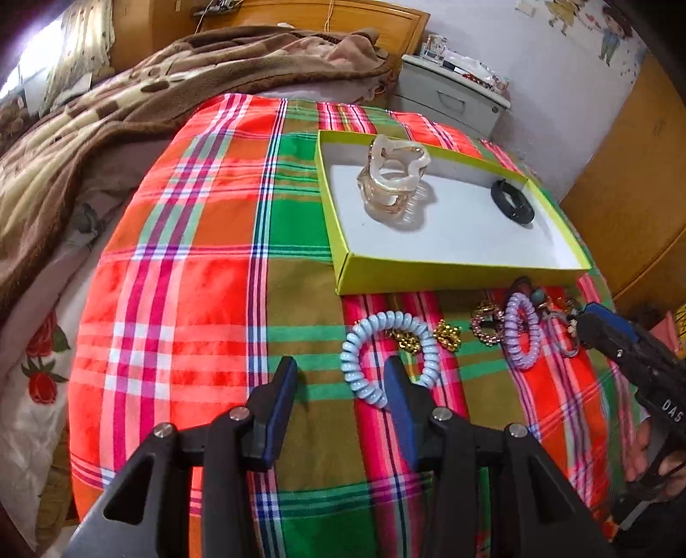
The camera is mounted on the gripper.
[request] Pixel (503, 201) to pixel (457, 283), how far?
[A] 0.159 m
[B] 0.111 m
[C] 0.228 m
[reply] A
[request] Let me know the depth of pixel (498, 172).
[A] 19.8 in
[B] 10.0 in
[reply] B
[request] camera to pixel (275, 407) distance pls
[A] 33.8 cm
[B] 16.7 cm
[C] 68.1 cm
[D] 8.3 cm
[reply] D
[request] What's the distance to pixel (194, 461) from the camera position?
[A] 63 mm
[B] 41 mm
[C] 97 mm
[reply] A
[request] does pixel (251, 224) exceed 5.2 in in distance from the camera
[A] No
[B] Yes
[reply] B
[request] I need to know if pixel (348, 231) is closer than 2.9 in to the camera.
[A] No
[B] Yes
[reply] A
